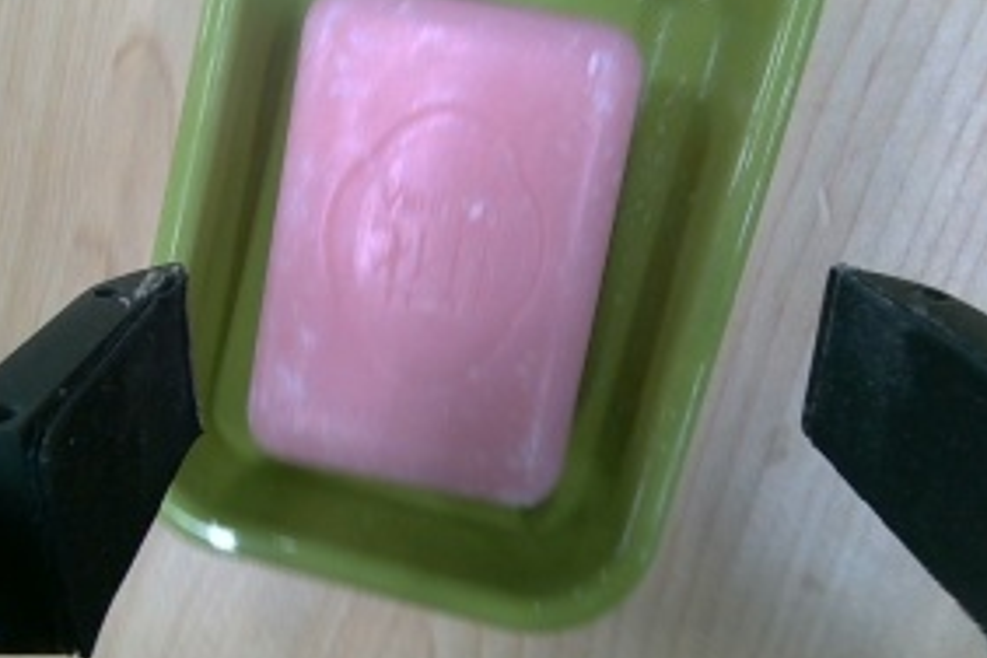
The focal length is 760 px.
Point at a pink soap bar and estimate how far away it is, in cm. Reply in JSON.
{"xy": [463, 120], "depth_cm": 10.9}
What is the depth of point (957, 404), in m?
0.076
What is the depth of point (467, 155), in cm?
10.9
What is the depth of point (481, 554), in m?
0.132
